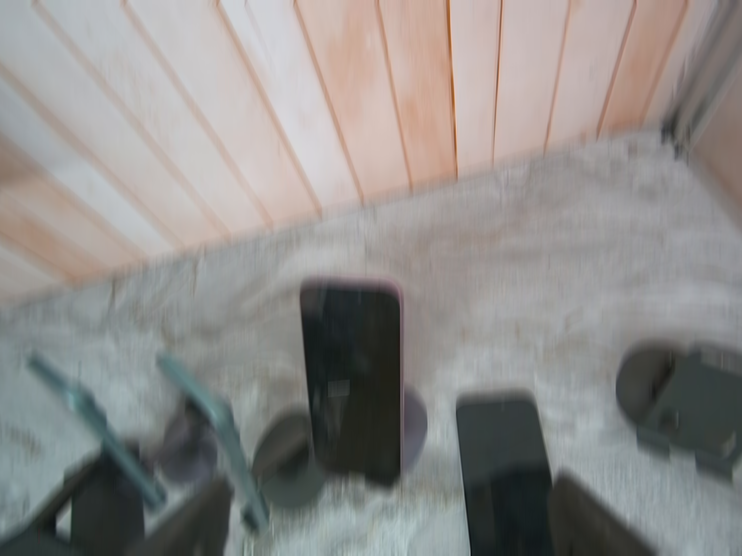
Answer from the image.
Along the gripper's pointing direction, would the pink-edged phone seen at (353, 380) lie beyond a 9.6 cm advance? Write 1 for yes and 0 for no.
1
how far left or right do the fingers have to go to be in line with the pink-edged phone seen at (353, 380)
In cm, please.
Left by 2.2 cm
